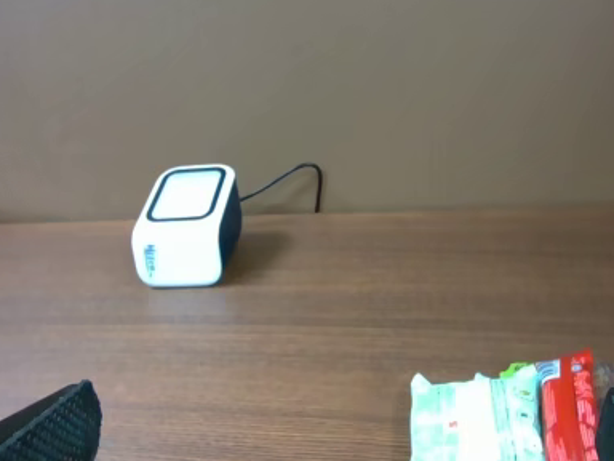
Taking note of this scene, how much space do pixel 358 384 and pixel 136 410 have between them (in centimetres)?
15.8

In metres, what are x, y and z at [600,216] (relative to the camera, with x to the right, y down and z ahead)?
(0.321, -0.015, 0.541)

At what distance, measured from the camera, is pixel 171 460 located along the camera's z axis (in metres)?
0.333

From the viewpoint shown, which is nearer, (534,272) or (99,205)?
(534,272)

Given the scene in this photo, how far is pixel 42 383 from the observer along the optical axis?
0.420 meters

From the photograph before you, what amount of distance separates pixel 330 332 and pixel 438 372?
0.322 feet

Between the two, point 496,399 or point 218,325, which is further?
point 218,325

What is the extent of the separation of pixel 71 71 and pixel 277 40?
258 mm

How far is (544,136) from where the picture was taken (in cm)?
55.8

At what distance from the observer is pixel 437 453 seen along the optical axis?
10.85 inches

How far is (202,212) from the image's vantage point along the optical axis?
20.41 inches

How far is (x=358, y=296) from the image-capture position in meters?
0.468

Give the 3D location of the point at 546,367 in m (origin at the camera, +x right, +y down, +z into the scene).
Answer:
(0.144, 0.082, 0.301)

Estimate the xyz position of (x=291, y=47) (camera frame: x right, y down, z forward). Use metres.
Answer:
(-0.016, -0.202, 0.570)

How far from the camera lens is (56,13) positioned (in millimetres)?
607

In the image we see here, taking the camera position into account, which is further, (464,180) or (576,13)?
(464,180)

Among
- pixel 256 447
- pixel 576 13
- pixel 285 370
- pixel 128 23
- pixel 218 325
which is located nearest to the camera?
pixel 256 447

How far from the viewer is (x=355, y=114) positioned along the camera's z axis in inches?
23.23

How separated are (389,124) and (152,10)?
29.2cm

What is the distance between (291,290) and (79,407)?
402 mm

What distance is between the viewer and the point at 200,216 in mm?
515

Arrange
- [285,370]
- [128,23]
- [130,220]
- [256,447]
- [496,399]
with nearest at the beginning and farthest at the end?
[496,399] < [256,447] < [285,370] < [128,23] < [130,220]

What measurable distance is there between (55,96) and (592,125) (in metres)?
0.634
